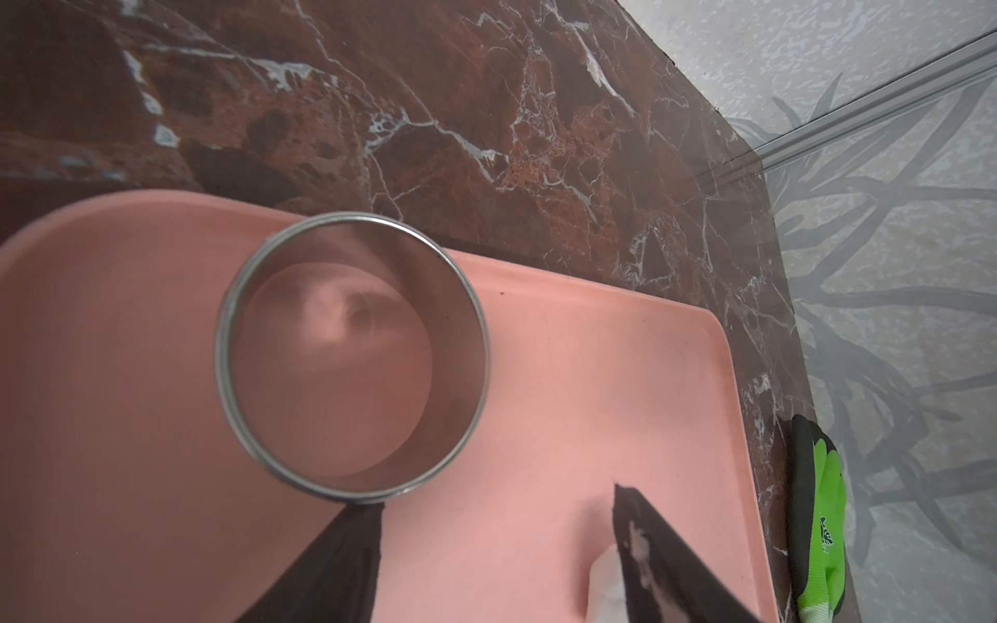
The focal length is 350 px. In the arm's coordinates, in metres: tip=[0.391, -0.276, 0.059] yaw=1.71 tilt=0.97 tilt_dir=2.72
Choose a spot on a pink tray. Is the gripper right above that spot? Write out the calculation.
Pink tray: at (150, 526)
Where the gripper would land: (424, 487)
Error right in the picture ~ -0.073 m
Error up in the picture ~ -0.002 m
Picture right, in the arm's axes = (cos(yaw), sin(yaw)) = (cos(1.71), sin(1.71)) = (-0.139, 0.990)
Picture up, in the arm's axes = (-sin(yaw), cos(yaw)) = (-0.990, -0.139)
Move = error right * picture right + error up * picture up = -0.073 * (-0.139, 0.990) + (-0.002) * (-0.990, -0.139) = (0.012, -0.072) m
Target = tip + move = (0.391, -0.276) + (0.012, -0.072) = (0.403, -0.348) m
Length of the move = sqrt(0.012**2 + (-0.072)**2) = 0.073 m
Lined up (within 0.02 m)? 0.073 >= 0.02, so no
